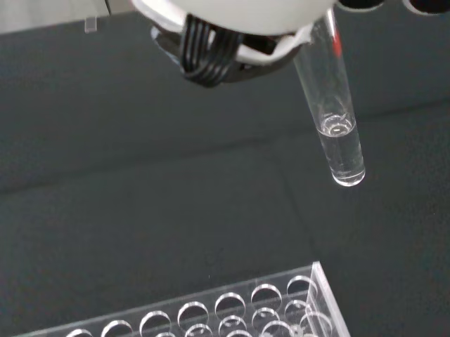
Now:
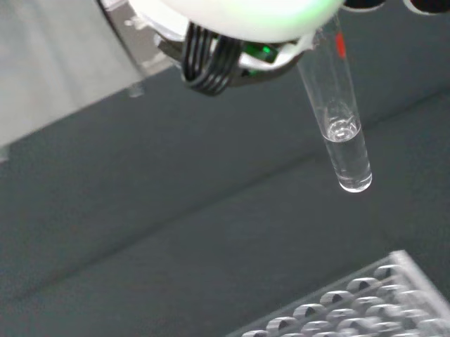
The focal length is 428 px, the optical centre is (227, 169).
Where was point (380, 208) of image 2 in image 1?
[316, 213]
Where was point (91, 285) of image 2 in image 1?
out of view
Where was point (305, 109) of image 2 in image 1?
[266, 92]
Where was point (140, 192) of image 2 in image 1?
[57, 136]
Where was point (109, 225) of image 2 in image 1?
[9, 164]
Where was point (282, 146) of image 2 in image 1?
[231, 124]
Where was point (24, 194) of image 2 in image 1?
out of view
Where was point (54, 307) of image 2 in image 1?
out of view
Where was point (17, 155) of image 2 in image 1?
out of view
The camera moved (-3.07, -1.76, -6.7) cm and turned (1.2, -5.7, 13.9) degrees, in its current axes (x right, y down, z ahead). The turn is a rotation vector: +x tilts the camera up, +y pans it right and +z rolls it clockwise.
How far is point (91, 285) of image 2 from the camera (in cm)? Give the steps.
In image 1: out of view, so can't triangulate
Depth ≈ 51.0 cm
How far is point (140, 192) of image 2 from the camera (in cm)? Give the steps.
In image 1: (57, 136)
Lens distortion: small
With the camera's turn undone = (57, 136) rotated by (-1.2, 5.7, -13.9) degrees = (103, 181)
Parallax in x = 103 - 140 = -37 px
Pixels from centre = 103 - 227 = -124 px
Depth = (focal length · move right - pixels from centre · move ahead) / parallax = (428 · (-3.07) - (-124) · (-6.7)) / (-37) = (-1313.96 - 830.8) / (-37) = -2144.76 / (-37) = 58.0 cm
